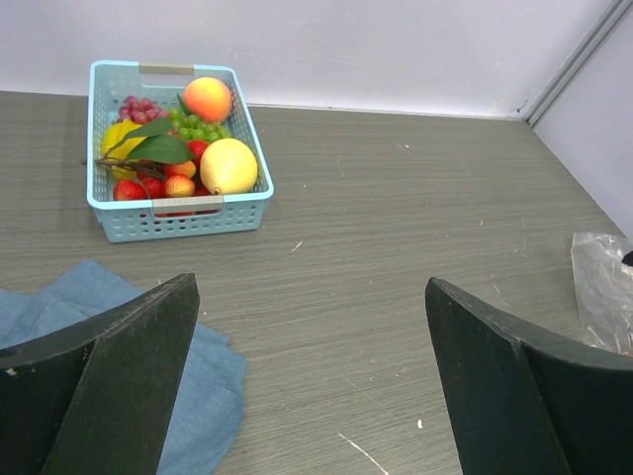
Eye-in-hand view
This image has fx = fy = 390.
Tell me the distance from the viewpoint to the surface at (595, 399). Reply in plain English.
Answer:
The camera sees the surface at (595, 399) at a depth of 5.9cm.
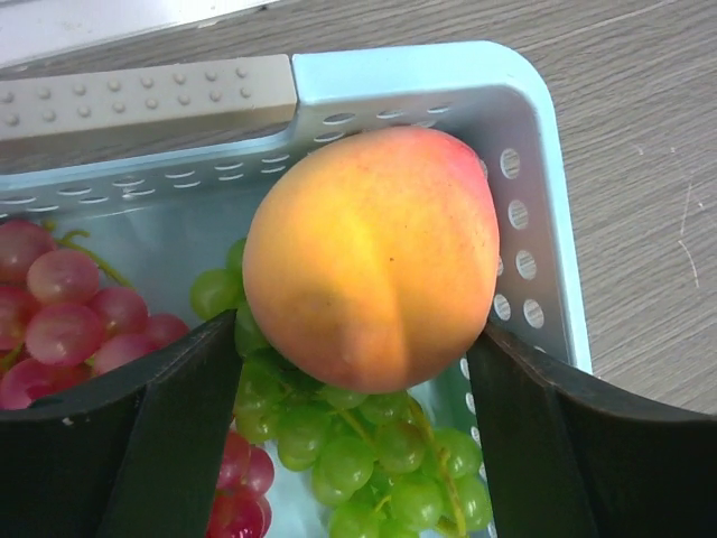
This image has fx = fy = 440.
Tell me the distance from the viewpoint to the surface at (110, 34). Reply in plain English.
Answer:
The camera sees the surface at (110, 34) at a depth of 16.4cm.
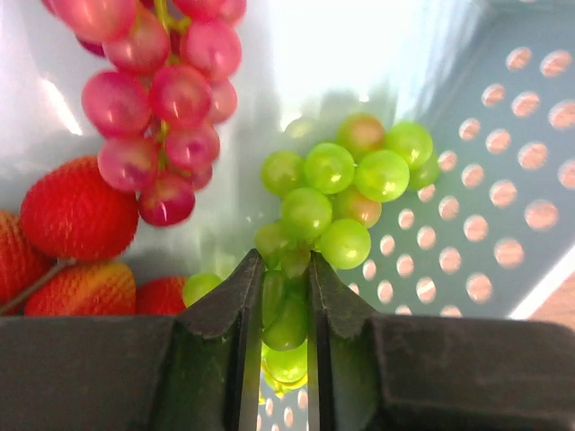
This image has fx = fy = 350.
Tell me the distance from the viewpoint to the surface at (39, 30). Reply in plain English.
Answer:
The camera sees the surface at (39, 30) at a depth of 11.5cm.
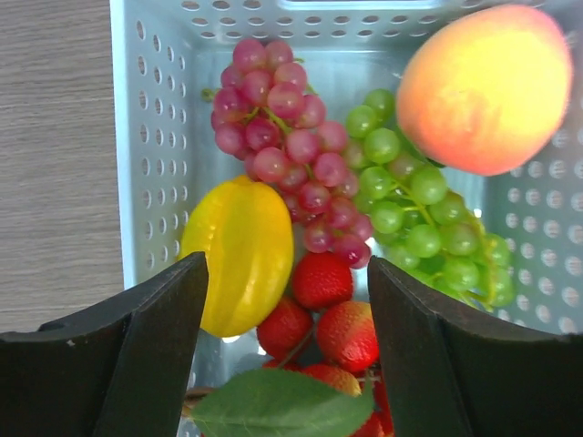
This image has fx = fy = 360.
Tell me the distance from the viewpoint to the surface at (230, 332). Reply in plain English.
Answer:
The camera sees the surface at (230, 332) at a depth of 18.7cm.
